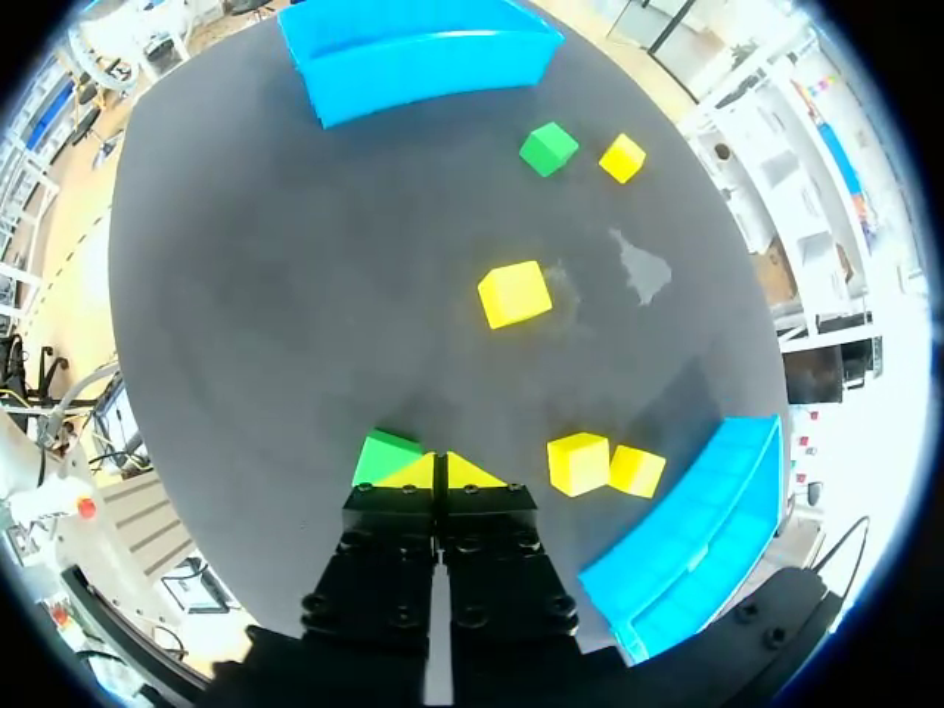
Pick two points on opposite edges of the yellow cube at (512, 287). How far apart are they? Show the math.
Actual size ≈ 3.1 cm
Opposite edges: (506, 266), (522, 320)
Apparent size = √((522 - 506)² + (320 - 266)²) = 56 px
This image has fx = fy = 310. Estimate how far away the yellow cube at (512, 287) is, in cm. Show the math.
Depth = focal length × actual size / apparent size = 310 × 3.1 / 56 = 17.2 cm
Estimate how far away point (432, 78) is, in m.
0.184
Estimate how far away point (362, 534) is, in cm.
6.7
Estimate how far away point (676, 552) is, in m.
0.139
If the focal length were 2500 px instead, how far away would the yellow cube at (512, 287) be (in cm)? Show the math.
Depth = focal length × actual size / apparent size = 2500 × 3.1 / 56 = 138.4 cm
